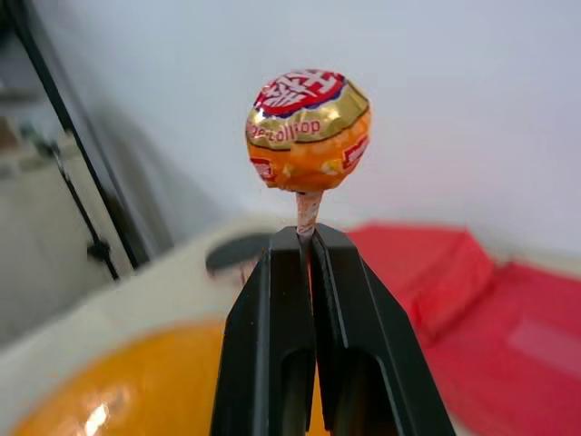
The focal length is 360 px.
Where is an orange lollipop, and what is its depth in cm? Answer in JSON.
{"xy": [310, 118], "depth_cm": 7.8}
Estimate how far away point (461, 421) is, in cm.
29.9
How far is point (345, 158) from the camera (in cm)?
8.0
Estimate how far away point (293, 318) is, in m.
0.062
